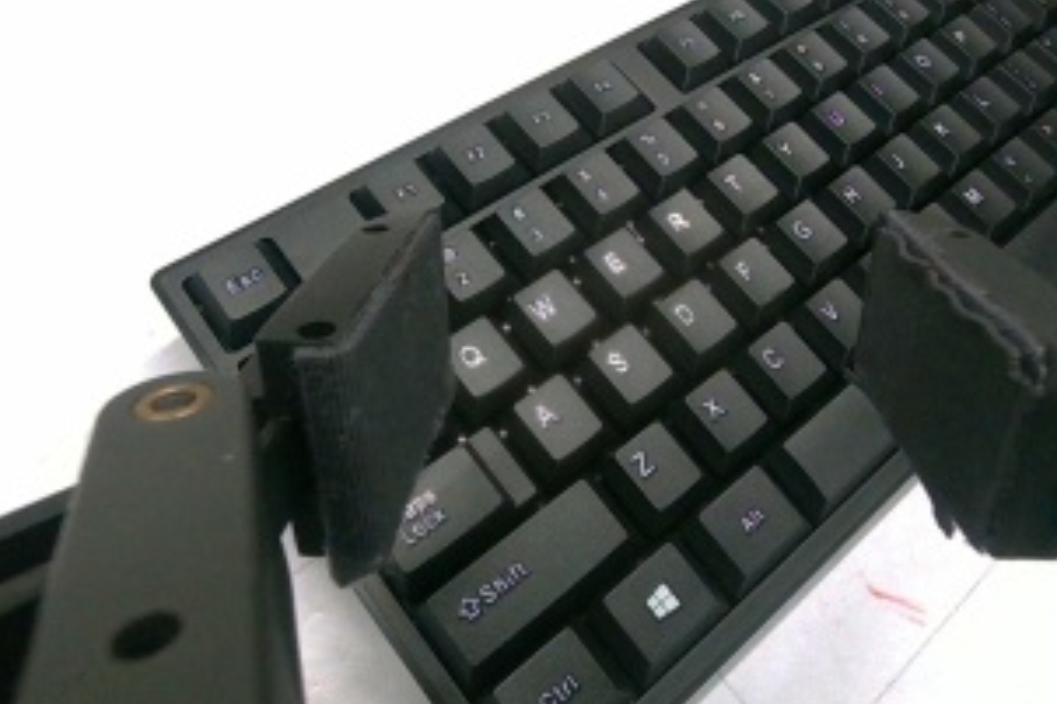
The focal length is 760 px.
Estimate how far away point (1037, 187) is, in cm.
19.5
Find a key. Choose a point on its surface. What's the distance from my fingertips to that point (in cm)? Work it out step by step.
Where the fingertips would meet: pixel (639, 303), depth ≈ 10.8 cm
Key: pixel (519, 586), depth ≈ 13.3 cm
Forward = object depth - fingertip depth = 13.3 - 10.8 = 2.5 cm
Right of the fingertips ≈ -2.0 cm
Down from the fingertips ≈ 4.9 cm
Distance = sqrt(forward^2 + right^2 + down^2) = sqrt(2.5^2 + (-2.0)^2 + 4.9^2) = 5.9 cm
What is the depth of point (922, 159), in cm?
19.2
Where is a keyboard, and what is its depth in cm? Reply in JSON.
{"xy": [1006, 75], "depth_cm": 21.2}
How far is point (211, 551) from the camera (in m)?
0.058
